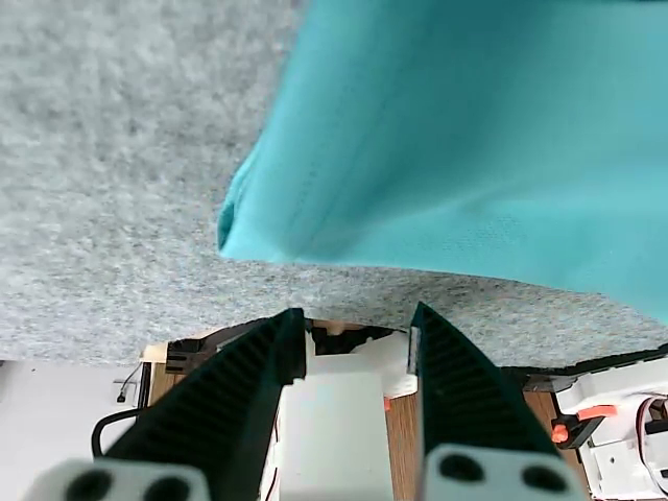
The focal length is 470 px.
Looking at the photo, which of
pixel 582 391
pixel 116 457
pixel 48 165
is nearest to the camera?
pixel 116 457

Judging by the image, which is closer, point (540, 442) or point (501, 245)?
point (540, 442)

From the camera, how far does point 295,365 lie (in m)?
0.123

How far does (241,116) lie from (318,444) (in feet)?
0.488

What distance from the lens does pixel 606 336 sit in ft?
0.810

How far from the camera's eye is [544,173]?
0.127 meters

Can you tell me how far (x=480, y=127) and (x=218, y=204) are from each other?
75mm

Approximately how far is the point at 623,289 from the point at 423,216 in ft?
0.328

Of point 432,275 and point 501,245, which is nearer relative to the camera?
point 501,245

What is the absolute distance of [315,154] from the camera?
0.113 metres

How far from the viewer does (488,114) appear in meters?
0.110

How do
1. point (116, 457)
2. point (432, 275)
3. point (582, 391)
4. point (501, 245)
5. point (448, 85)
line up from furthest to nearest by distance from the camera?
1. point (582, 391)
2. point (432, 275)
3. point (501, 245)
4. point (448, 85)
5. point (116, 457)

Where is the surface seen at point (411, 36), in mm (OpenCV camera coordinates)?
(17, -41, 92)

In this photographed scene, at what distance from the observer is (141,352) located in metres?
0.240

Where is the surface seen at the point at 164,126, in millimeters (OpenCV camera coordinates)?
(-38, -28, 114)

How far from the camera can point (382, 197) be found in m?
0.129

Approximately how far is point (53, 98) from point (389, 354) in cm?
16.9

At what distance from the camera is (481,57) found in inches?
3.85

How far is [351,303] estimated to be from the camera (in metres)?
0.198

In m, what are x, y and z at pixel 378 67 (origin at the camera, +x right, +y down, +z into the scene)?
(0.012, -0.036, 0.097)

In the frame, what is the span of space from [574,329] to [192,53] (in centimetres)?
22.2

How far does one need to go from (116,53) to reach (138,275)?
0.096 m

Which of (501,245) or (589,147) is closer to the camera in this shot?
(589,147)
